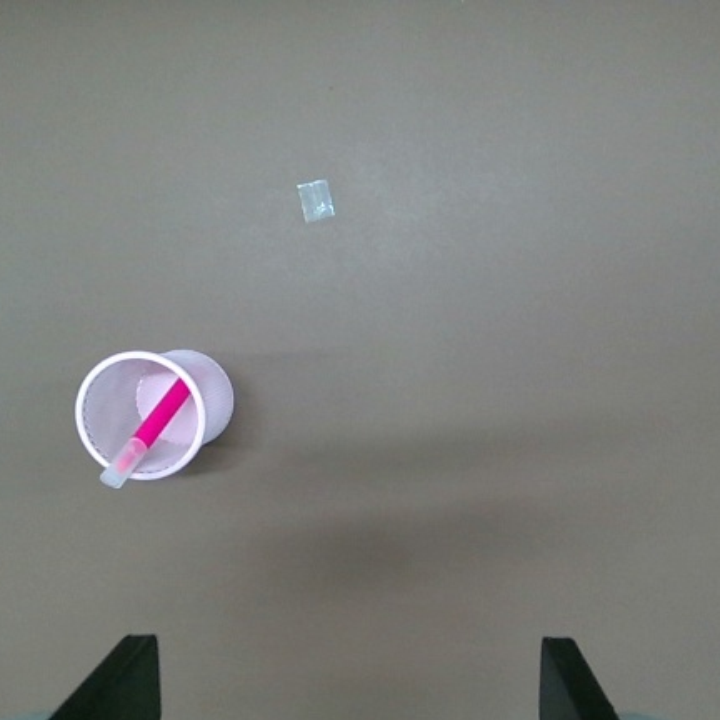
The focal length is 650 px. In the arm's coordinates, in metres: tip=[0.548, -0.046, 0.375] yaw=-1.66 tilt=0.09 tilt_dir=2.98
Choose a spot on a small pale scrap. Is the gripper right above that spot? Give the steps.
Small pale scrap: pixel (315, 200)
Spot straight below the gripper: (384, 402)
Offset right in the picture ≈ -0.052 m
Offset up in the picture ≈ 0.164 m
Picture right, in the arm's axes = (cos(yaw), sin(yaw)) = (cos(-1.66), sin(-1.66)) = (-0.089, -0.996)
Picture up, in the arm's axes = (-sin(yaw), cos(yaw)) = (0.996, -0.089)
Move = offset right × picture right + offset up × picture up = -0.052 × (-0.089, -0.996) + 0.164 × (0.996, -0.089) = (0.168, 0.037) m
Goal = tip + move = (0.548, -0.046) + (0.168, 0.037) = (0.716, -0.009) m
Length of the move = √(0.168² + 0.037²) = 0.172 m
Lined up (within 0.02 m)? 0.172 ≥ 0.02, so no
